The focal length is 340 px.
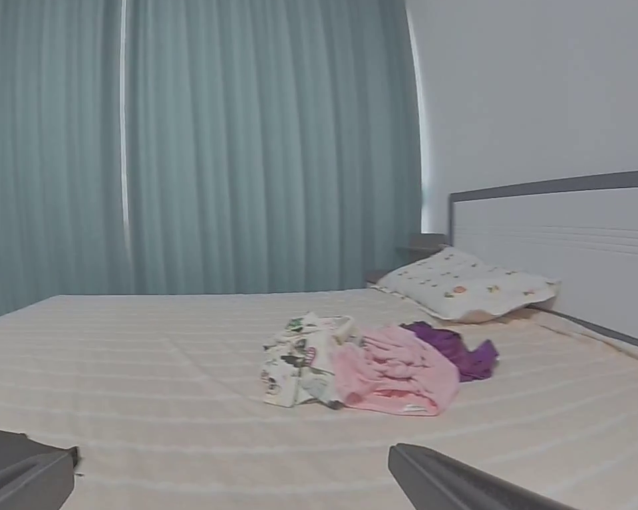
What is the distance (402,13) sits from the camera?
1956 millimetres

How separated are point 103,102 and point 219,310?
1.436m

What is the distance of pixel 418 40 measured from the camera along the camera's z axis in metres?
1.920

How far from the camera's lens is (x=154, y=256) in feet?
5.790

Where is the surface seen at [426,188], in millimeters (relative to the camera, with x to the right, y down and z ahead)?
(626, -379, 2022)

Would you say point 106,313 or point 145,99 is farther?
point 145,99

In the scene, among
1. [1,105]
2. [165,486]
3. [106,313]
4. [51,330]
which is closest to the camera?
[165,486]

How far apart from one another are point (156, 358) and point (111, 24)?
79.06 inches

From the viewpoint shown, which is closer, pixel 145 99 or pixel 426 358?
pixel 426 358

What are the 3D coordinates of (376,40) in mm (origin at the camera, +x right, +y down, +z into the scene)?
(398, -1264, 1941)

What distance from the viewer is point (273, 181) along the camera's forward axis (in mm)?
1890

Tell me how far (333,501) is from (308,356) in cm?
30.7

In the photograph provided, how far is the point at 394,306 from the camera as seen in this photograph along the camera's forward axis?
4.195 ft

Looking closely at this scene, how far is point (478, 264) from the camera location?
137.7 cm

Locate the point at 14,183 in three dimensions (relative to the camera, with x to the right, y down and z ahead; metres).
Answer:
(-1.766, -0.479, 1.523)

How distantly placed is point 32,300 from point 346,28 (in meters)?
2.524

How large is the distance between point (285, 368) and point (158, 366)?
0.947 ft

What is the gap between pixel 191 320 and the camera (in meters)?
1.054

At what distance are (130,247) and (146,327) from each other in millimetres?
973

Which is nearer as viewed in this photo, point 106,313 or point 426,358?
point 426,358

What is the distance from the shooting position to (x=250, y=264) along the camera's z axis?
1898 mm

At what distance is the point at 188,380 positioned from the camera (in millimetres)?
609

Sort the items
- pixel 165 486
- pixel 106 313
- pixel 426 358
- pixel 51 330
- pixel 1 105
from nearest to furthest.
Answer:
pixel 165 486 → pixel 426 358 → pixel 51 330 → pixel 106 313 → pixel 1 105
